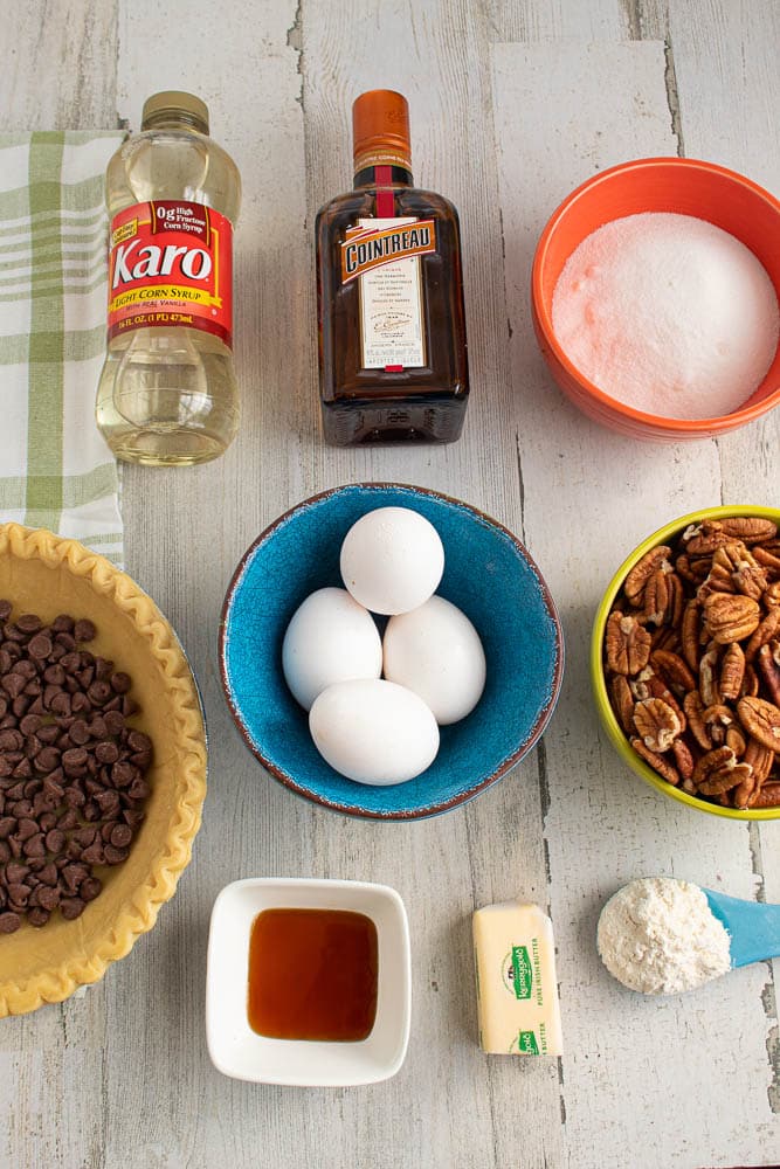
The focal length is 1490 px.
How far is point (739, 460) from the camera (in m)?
0.761
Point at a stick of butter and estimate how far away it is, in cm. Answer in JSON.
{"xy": [516, 981], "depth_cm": 69.6}
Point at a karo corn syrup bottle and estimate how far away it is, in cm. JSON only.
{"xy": [170, 292], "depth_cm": 70.4}
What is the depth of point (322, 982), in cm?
69.1
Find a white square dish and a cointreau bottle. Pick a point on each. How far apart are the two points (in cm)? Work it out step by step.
White square dish: pixel (304, 1052), depth ≈ 67.8 cm
Cointreau bottle: pixel (390, 294), depth ≈ 70.4 cm
Gap in the image plane ≈ 35.2 cm
Depth gap = 70.4 − 67.8 = 2.6 cm
Total distance = √(gap in the image plane² + depth gap²) = √(35.2² + 2.6²) = 35.3 cm
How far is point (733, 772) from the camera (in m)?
0.664
